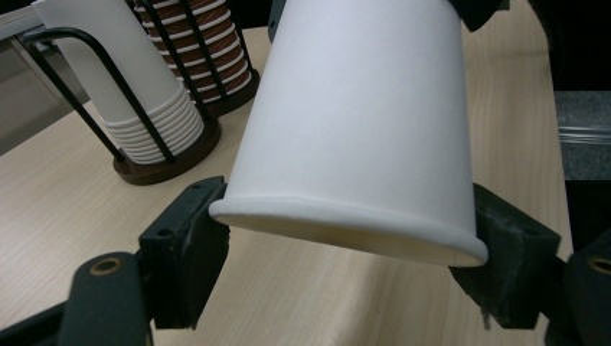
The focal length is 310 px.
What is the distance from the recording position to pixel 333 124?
65 mm

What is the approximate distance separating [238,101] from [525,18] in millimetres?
335

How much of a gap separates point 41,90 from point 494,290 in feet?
6.034

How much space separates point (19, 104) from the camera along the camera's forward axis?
1.325m

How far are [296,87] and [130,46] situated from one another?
8.53 inches

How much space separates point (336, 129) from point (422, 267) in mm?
126

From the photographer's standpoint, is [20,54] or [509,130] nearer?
[509,130]

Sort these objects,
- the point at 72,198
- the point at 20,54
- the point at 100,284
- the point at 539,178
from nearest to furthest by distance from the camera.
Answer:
the point at 100,284 < the point at 539,178 < the point at 72,198 < the point at 20,54

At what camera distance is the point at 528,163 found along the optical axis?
7.72 inches

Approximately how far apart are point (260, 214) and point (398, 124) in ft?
0.111

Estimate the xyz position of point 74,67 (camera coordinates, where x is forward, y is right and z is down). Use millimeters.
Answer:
(228, -171, -78)

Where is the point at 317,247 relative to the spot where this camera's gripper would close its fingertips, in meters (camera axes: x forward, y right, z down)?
(0.073, -0.002, 0.036)

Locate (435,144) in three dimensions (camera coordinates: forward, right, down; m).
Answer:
(0.066, 0.028, -0.006)

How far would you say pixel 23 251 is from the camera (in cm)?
25.0

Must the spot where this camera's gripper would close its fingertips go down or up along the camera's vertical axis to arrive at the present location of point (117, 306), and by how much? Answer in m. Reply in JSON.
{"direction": "down", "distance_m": 0.016}

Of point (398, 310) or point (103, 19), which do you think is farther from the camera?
point (103, 19)

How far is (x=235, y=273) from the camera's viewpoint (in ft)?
0.611

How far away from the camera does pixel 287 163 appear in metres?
0.065

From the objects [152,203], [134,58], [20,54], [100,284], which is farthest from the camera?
[20,54]

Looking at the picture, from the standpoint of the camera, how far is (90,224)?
0.256 meters

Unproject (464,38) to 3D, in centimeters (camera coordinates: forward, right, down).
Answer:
(34.6, 17.7, -15.1)

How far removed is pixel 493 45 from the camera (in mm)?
318

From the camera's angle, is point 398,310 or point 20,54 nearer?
point 398,310

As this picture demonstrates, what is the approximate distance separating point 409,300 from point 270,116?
123mm

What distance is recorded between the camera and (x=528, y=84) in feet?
0.846

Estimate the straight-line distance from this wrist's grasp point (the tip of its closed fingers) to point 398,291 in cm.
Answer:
7.6

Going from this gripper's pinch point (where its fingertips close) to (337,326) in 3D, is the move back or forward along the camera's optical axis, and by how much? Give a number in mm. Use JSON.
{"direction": "forward", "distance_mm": 36}
